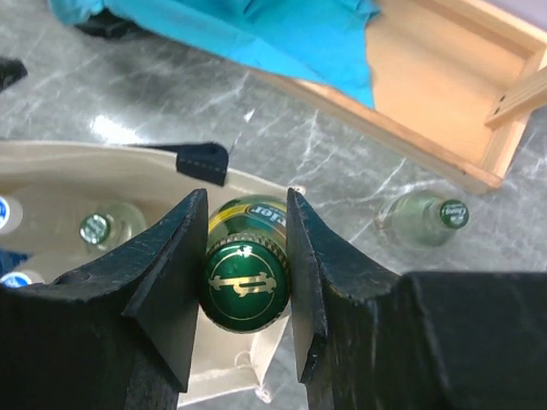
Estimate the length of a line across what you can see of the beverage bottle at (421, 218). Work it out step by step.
Real size ≈ 5.8 cm
Opposite edges: (421, 190), (421, 245)
Apparent size = 245 − 190 = 55 px
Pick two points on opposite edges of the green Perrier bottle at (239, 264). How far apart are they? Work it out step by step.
Real size ≈ 1.6 cm
Opposite edges: (204, 264), (288, 264)
Apparent size = 288 − 204 = 84 px
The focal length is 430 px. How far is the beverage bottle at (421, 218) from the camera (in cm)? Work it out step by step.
Depth = focal length × real size ÷ apparent size = 430 × 5.8 ÷ 55 = 45.3 cm
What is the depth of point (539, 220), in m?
0.563
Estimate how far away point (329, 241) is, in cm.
9.8
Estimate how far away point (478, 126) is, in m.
0.585
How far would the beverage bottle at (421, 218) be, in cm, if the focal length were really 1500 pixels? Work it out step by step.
Depth = focal length × real size ÷ apparent size = 1500 × 5.8 ÷ 55 = 158.2 cm
